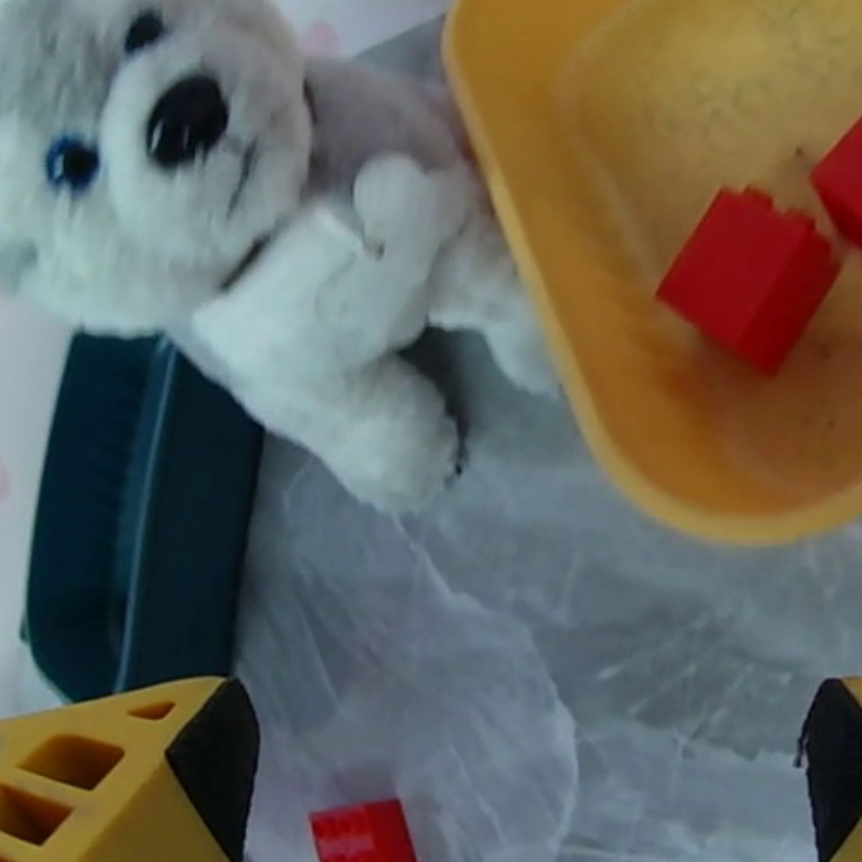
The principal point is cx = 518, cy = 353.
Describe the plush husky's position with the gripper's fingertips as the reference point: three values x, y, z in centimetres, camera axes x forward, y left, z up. [5.5, 8.3, 8.7]
